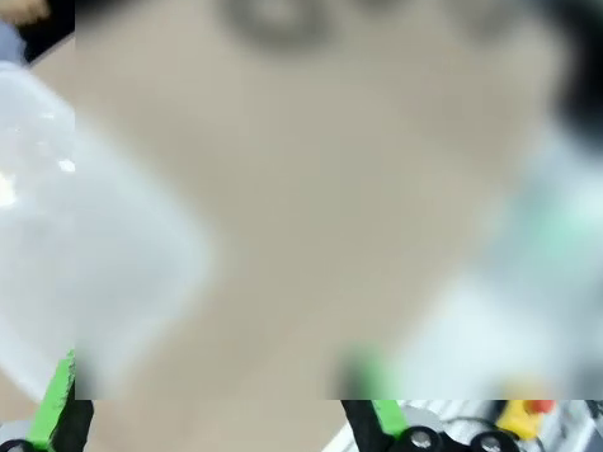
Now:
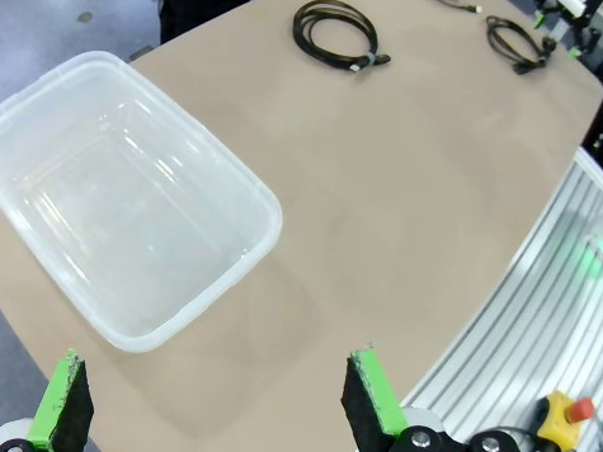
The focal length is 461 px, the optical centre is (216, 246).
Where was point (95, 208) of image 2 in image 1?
[14, 234]
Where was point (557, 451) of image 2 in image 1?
[516, 440]
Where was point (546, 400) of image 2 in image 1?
[503, 394]
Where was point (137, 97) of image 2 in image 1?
[44, 112]
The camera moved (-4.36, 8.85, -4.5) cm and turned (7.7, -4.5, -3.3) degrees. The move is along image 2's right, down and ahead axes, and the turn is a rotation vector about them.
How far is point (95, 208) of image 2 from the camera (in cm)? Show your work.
In image 1: (14, 234)
Lens distortion: too large to triangulate
Depth ≈ 55.3 cm
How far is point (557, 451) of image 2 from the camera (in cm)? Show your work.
In image 1: (516, 440)
Lens distortion: too large to triangulate
Depth ≈ 56.1 cm
